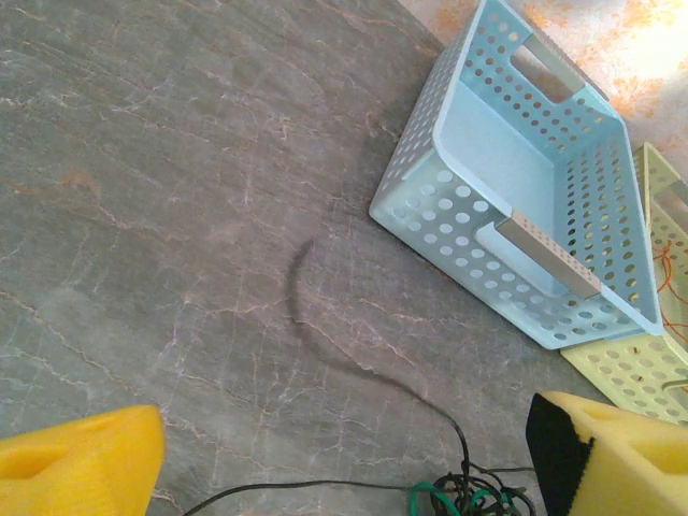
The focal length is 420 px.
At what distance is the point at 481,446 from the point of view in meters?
0.269

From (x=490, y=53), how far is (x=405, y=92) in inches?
4.59

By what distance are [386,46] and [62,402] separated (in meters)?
0.408

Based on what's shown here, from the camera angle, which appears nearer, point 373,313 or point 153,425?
point 153,425

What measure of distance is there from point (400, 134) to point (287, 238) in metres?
0.170

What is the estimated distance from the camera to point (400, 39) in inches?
17.68

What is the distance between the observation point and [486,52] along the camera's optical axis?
0.442 meters

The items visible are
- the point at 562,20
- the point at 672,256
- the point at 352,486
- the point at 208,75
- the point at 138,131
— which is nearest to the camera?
the point at 352,486

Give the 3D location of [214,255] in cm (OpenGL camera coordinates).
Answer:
(-6.8, 0.2, -23.1)

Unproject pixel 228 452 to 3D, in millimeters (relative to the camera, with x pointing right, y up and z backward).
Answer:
(-50, -88, -192)

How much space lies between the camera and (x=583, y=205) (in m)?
0.421

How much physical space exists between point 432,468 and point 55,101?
0.290 meters

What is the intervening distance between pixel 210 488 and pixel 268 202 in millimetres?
158

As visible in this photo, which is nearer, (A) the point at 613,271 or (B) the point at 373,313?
(B) the point at 373,313

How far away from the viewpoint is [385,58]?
0.416m

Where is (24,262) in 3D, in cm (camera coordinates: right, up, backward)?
(-13.7, -0.2, -18.2)

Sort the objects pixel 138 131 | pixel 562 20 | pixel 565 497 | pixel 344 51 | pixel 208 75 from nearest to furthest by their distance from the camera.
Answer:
1. pixel 565 497
2. pixel 138 131
3. pixel 208 75
4. pixel 344 51
5. pixel 562 20

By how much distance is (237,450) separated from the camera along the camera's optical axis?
0.637ft

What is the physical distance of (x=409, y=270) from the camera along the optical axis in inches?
11.96

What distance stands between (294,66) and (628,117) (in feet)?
1.295

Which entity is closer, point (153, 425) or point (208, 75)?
point (153, 425)

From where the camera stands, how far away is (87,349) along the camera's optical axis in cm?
18.1

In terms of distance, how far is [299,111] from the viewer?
0.316 meters
